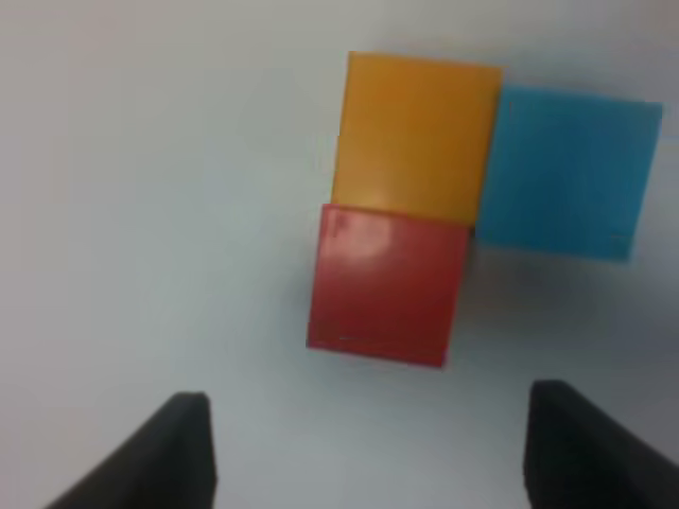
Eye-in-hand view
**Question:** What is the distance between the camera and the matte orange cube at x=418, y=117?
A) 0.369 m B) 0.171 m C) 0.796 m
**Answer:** B

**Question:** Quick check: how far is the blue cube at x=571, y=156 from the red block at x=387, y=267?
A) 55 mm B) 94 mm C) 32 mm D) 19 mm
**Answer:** A

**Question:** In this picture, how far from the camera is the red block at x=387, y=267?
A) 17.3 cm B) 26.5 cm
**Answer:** A

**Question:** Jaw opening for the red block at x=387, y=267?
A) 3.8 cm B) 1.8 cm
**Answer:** A

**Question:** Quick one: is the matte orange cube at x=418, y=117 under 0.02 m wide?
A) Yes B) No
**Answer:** B

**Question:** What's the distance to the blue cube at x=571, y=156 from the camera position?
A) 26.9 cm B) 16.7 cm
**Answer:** B

